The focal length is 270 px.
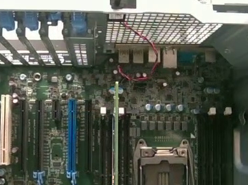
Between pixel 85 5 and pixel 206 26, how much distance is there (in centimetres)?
13.0

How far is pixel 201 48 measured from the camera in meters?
0.340

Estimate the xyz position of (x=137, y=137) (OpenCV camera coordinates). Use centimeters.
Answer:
(1.6, 5.7, 34.3)

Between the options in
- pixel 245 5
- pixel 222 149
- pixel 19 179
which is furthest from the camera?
pixel 222 149

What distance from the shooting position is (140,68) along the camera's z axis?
1.161 ft

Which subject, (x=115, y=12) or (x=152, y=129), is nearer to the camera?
(x=115, y=12)

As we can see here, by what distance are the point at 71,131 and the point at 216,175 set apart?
7.58 inches

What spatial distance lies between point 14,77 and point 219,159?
0.928 feet

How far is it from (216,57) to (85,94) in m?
0.169

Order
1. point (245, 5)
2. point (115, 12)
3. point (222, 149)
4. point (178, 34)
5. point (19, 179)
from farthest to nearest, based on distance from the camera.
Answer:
point (222, 149) → point (19, 179) → point (178, 34) → point (245, 5) → point (115, 12)

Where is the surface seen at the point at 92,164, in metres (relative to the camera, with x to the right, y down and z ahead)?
(-0.039, 0.090, 0.332)

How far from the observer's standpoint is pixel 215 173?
345 mm

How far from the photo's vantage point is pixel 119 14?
0.713ft

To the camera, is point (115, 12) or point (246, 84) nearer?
point (115, 12)

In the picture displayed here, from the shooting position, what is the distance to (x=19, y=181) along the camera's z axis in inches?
12.55

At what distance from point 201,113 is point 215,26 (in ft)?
0.390

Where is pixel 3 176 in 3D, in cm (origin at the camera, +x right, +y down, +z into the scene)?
(-15.0, 10.5, 31.8)

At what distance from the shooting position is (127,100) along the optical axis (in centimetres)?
34.9

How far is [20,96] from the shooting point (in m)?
0.335

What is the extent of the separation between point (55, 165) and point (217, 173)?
0.674 ft

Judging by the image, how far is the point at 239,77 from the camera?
0.349 metres

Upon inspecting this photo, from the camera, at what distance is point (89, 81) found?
1.143 ft
